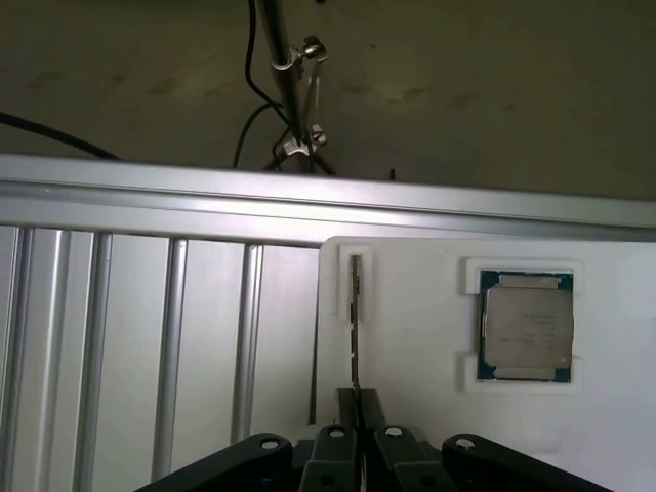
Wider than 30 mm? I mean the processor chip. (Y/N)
Y.
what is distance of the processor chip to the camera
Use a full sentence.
The processor chip sits 186 mm from the camera.
